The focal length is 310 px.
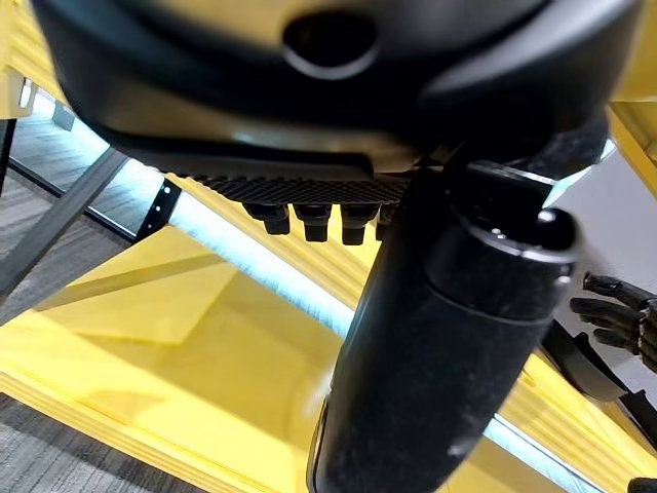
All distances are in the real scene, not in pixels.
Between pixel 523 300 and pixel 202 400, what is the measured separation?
48.4cm

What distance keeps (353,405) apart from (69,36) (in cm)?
9.1

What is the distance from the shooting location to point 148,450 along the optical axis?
42.0 cm

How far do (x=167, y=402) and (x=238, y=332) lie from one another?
0.174 meters

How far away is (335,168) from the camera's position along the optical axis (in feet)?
0.208

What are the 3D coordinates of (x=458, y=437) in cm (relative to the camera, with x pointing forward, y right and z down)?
(7.3, 2.7, 4.2)

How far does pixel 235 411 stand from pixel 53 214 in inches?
14.50

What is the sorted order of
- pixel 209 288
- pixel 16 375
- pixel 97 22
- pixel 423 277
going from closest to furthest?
pixel 97 22
pixel 423 277
pixel 16 375
pixel 209 288

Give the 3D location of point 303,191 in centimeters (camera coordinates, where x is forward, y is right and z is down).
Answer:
(8.0, -1.0, -1.8)

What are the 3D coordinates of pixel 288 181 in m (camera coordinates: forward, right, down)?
(0.072, -0.013, -0.018)

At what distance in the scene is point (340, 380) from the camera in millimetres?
88

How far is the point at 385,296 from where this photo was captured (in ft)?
0.236

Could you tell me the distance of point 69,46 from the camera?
4.5 cm

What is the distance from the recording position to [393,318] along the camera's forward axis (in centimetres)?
7.0

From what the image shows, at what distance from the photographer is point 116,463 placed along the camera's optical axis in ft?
1.543

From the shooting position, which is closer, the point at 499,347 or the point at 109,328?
the point at 499,347

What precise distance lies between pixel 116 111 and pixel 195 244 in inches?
26.98

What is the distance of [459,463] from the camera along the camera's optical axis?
3.08 inches

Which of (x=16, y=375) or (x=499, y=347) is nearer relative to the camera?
(x=499, y=347)

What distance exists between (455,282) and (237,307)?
0.607 m

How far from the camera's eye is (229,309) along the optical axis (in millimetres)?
596

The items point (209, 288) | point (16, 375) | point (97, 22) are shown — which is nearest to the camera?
point (97, 22)

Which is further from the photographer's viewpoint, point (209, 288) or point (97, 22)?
point (209, 288)
